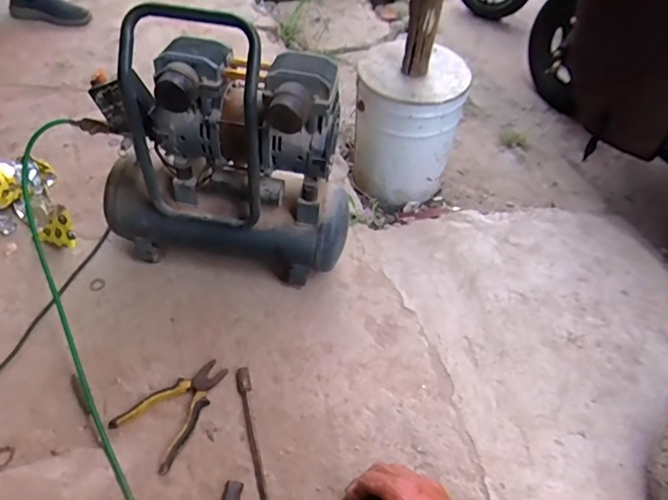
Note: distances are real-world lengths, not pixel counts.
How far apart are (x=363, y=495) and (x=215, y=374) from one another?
1.242ft

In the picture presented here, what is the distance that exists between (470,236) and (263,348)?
1.980 feet

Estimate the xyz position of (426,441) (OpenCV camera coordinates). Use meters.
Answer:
(0.152, 0.317, 0.789)

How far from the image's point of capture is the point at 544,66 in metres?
1.935

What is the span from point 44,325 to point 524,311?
962 millimetres

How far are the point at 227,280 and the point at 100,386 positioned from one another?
292mm

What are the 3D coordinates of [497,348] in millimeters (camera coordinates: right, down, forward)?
(323, 196, 947)

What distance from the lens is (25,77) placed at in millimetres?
1442

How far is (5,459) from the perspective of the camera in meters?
0.710

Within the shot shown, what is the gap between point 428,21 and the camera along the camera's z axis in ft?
3.741

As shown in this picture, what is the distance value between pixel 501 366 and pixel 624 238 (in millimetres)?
726

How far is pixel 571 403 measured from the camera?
2.942 feet

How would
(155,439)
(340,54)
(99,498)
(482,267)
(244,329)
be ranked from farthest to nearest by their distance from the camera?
(340,54), (482,267), (244,329), (155,439), (99,498)

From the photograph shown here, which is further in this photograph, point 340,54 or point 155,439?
point 340,54

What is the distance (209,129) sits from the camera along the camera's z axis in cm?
75.8

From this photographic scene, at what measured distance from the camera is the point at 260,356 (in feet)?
2.843

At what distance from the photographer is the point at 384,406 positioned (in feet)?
2.698

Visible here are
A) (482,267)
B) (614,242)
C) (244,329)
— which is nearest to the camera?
(244,329)

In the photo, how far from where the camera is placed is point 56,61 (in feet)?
4.988

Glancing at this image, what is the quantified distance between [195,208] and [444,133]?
0.672 metres

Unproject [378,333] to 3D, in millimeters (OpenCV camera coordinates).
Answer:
(85, 162, 921)

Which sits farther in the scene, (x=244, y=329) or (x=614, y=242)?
(x=614, y=242)

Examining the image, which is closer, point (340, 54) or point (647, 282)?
point (647, 282)
